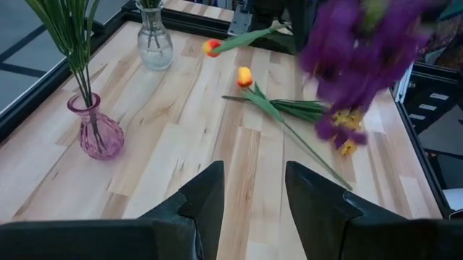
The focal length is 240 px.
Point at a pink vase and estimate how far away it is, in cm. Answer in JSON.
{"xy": [100, 132], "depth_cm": 32.4}
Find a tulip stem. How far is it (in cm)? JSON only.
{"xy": [333, 172], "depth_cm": 41.3}
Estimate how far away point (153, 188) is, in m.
0.351
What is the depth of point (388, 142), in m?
0.480
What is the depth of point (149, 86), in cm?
48.8
